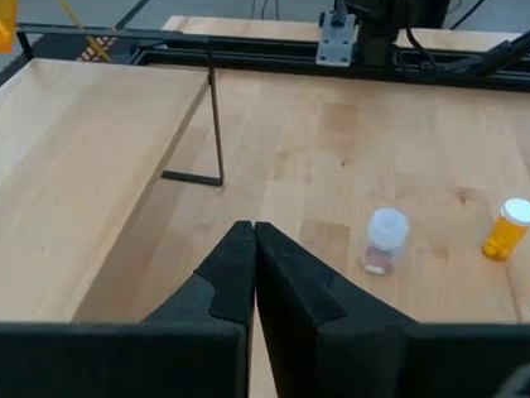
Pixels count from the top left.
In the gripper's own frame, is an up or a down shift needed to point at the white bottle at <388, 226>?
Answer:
down
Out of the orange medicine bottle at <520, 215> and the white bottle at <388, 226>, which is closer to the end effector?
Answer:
the white bottle
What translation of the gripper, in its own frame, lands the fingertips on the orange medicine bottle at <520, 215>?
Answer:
9.6 inches right, 3.6 inches down, 8.3 inches forward
